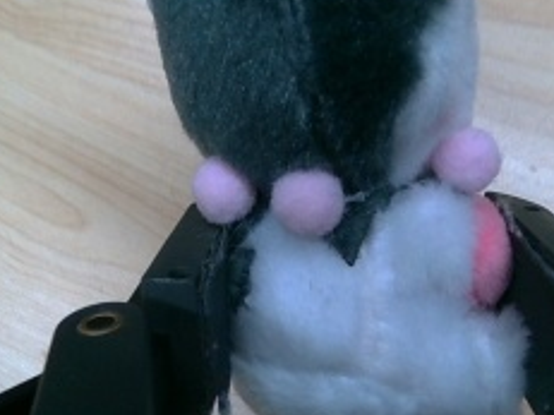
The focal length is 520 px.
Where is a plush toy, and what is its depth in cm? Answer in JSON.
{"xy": [315, 17], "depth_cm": 6.5}
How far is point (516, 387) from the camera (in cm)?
8.0
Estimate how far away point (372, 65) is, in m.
0.067
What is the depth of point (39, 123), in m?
0.170
